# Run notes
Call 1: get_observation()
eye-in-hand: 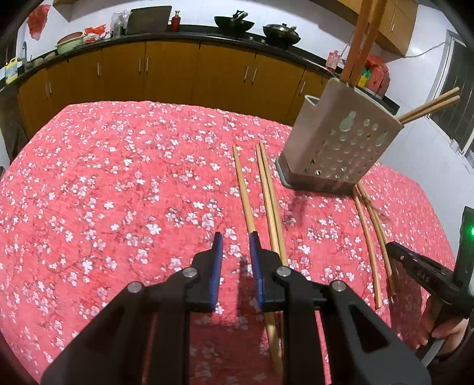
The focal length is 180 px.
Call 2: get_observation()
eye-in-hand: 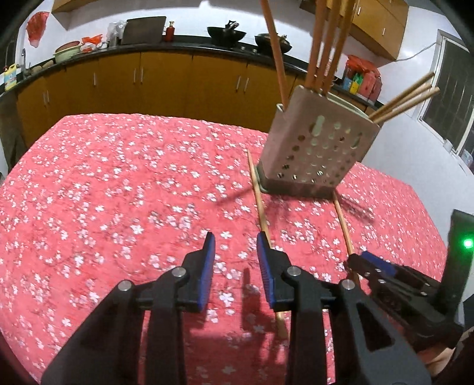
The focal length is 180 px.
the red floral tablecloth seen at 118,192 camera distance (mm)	180
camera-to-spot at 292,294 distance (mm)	68
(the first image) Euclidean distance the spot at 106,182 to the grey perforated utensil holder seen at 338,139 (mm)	253
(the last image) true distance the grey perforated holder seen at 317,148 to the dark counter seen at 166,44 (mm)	1347
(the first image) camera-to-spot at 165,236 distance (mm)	144
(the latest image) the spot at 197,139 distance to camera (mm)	292
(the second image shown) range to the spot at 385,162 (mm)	1395
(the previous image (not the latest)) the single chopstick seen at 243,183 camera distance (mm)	201
